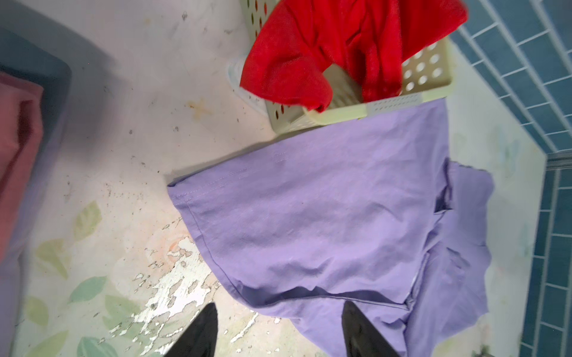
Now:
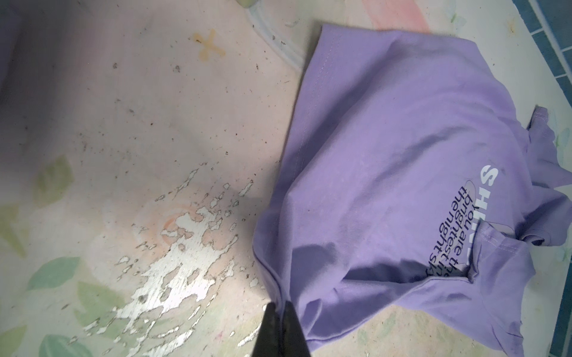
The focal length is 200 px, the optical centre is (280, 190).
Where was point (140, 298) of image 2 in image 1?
[152, 306]
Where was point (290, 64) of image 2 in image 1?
[263, 115]
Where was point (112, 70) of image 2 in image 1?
[129, 135]
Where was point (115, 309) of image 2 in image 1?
[133, 315]
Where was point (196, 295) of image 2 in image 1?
[195, 302]
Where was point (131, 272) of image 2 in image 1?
[145, 285]
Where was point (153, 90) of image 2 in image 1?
[159, 147]
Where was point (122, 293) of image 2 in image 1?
[138, 302]
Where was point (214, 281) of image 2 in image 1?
[209, 289]
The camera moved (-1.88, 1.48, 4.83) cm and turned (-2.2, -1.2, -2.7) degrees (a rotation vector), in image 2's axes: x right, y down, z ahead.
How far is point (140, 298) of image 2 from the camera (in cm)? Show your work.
Match in image 1: (152, 306)
Lens distortion: small, but non-square pixels can throw off triangulation
Estimated depth ≈ 14.7 cm
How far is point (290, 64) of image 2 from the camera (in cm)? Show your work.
Match in image 1: (263, 115)
Lens distortion: small, but non-square pixels can throw off triangulation
Estimated depth ≈ 17.7 cm
